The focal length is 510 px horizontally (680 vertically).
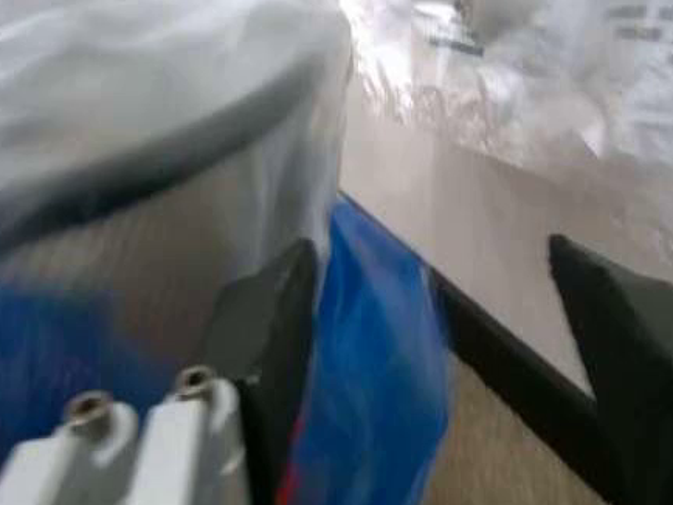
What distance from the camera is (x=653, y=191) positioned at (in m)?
0.20

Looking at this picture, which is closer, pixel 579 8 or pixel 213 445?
pixel 213 445

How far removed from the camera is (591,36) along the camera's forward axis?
22.1 cm

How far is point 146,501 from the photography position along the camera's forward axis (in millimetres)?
69

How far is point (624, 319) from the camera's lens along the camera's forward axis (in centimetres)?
9.6

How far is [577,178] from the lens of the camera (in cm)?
23.1

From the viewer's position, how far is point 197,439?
0.245 ft

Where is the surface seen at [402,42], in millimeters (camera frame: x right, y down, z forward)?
(43, -101, 325)

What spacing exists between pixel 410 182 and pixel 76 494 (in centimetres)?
43.2

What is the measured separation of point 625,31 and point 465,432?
10.64 inches

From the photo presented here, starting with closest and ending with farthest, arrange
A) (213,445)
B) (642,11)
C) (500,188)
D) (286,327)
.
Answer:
(213,445) < (286,327) < (642,11) < (500,188)

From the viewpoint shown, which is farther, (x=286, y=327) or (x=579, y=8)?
(x=579, y=8)

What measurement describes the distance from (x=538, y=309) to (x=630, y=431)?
0.29m

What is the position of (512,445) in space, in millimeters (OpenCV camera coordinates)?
(141, 116, 392)

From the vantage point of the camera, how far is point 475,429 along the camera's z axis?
1.331 ft

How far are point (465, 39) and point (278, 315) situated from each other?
0.23 metres

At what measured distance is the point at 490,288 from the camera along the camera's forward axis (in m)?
0.41

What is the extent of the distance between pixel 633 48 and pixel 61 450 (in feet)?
0.74

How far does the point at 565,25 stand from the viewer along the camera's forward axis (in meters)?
0.23

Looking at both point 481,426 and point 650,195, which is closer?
point 650,195

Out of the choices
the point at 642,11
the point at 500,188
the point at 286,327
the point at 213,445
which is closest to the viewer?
the point at 213,445

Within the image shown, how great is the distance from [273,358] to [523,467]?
340 mm

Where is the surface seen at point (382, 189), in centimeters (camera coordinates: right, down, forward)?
(4.9, -4.9, 53.2)
